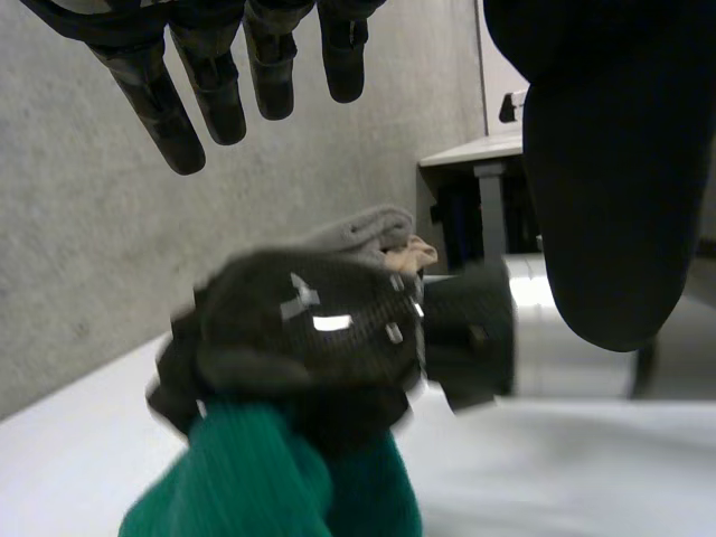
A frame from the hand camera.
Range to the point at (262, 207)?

104.5 centimeters.

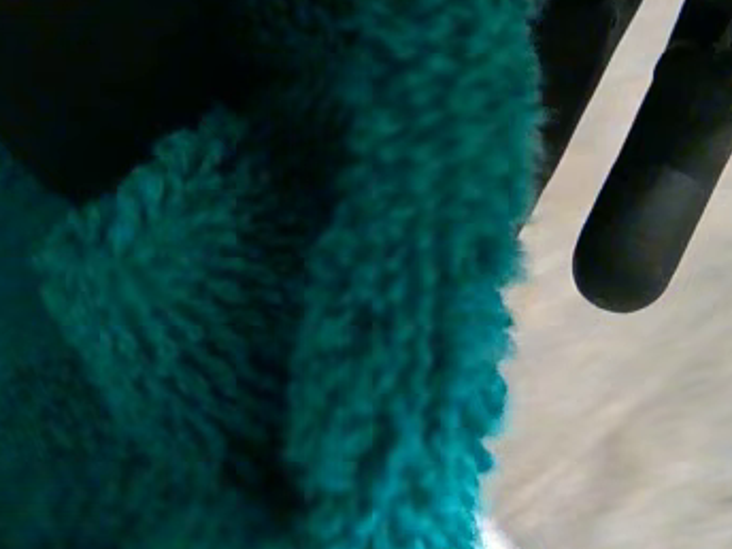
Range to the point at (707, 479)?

58.8 centimeters.

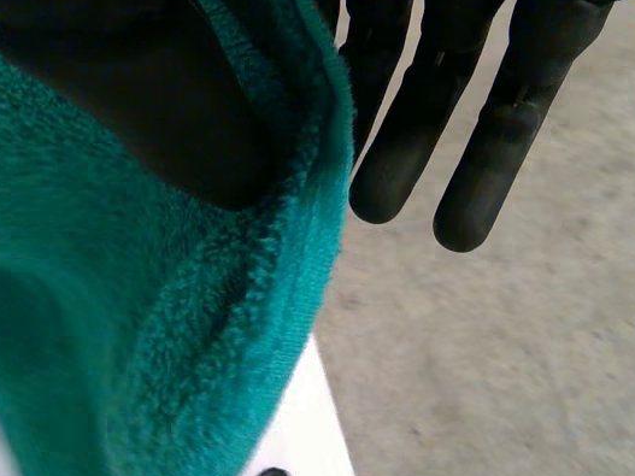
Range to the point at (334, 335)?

71.9 centimeters.

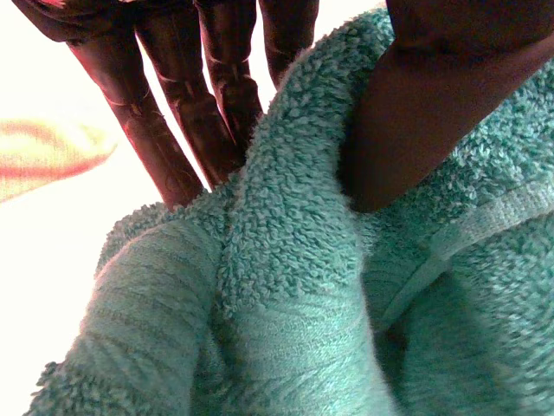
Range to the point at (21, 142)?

26.4 centimeters.

